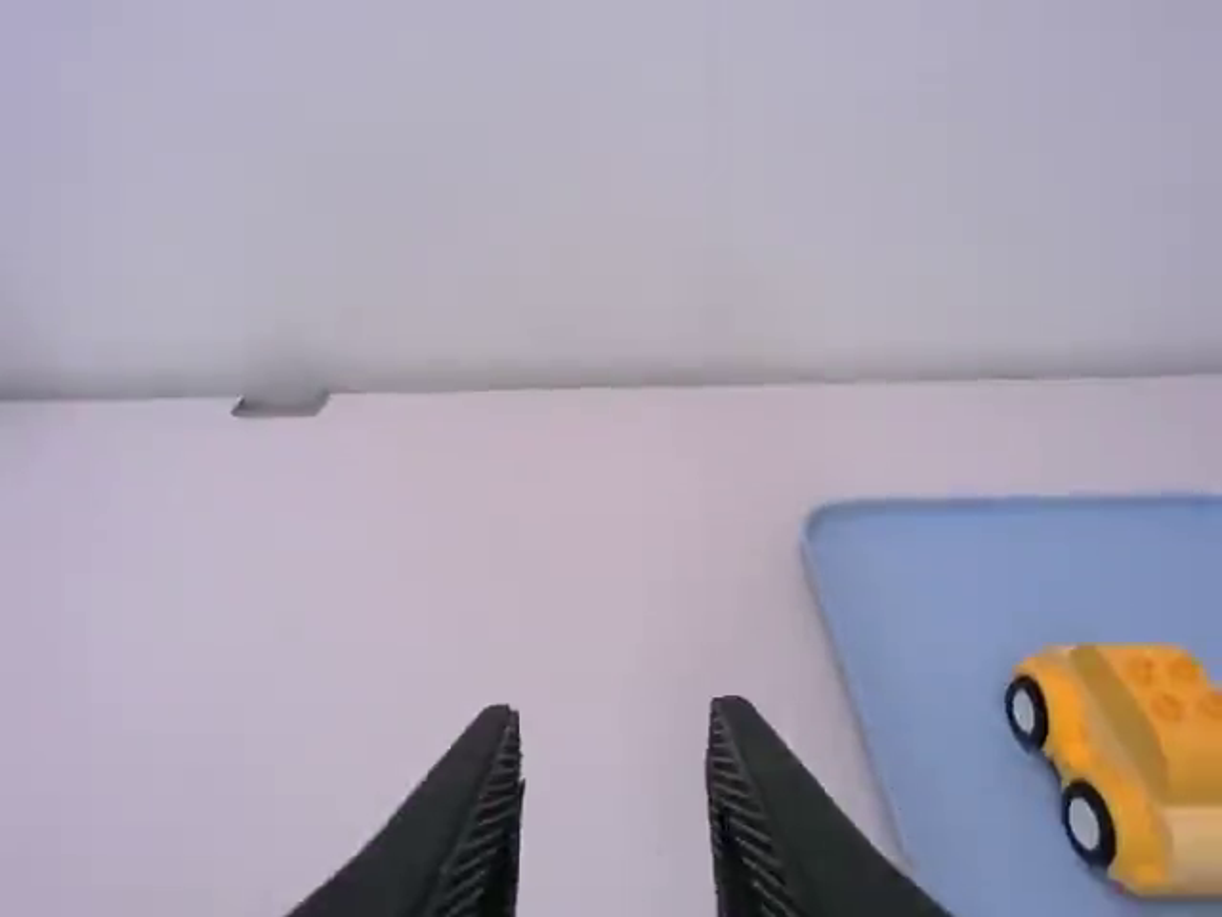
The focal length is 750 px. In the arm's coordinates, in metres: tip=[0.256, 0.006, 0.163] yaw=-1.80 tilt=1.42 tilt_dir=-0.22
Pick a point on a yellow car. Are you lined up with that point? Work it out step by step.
Yellow car: pixel (1146, 767)
Where the gripper would land, going straight down: below the picture
Offset right in the picture ≈ 0.183 m
Offset up in the picture ≈ 0.098 m
Picture right, in the arm's axes = (cos(yaw), sin(yaw)) = (cos(-1.80), sin(-1.80)) = (-0.227, -0.974)
Picture up, in the arm's axes = (-sin(yaw), cos(yaw)) = (0.974, -0.227)
Move = offset right * picture right + offset up * picture up = 0.183 * (-0.227, -0.974) + 0.098 * (0.974, -0.227) = (0.054, -0.200) m
New position = tip + move = (0.256, 0.006) + (0.054, -0.200) = (0.310, -0.194) m
Distance to move = sqrt(0.054^2 + (-0.200)^2) = 0.207 m
Lined up (within 0.02 m)? 0.207 >= 0.02, so no
